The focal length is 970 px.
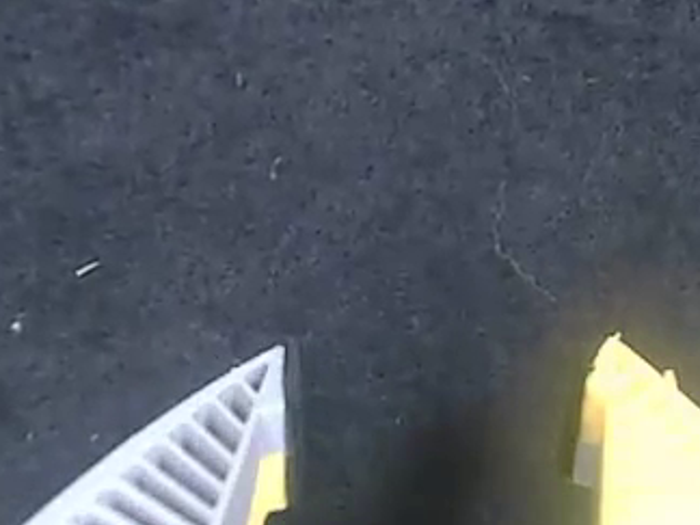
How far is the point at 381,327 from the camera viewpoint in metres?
0.147

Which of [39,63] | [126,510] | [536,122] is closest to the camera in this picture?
[126,510]

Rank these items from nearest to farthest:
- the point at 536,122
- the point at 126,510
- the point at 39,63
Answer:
the point at 126,510, the point at 39,63, the point at 536,122

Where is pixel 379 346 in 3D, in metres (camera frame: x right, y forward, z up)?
(0.004, 0.148, -0.013)

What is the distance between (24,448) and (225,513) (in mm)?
47

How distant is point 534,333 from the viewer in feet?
0.507

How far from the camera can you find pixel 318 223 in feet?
0.471

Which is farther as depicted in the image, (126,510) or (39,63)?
(39,63)

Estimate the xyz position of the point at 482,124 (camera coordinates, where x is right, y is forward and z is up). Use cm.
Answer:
(2.1, 14.9, 2.1)

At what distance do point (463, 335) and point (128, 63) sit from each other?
0.063m

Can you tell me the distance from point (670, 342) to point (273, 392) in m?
0.076

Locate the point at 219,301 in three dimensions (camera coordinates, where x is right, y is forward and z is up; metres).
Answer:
(-0.019, 0.140, -0.006)

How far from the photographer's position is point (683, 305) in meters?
0.162

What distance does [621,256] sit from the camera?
158 millimetres

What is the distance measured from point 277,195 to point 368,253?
0.053ft

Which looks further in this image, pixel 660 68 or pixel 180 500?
pixel 660 68

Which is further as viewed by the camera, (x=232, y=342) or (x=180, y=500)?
(x=232, y=342)

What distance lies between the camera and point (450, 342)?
15.1 cm

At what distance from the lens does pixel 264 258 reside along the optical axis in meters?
0.142

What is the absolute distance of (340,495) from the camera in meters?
0.148

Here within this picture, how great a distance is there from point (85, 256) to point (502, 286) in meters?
0.062

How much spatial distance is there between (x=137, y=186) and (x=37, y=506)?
45 mm

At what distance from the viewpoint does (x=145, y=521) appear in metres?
0.097
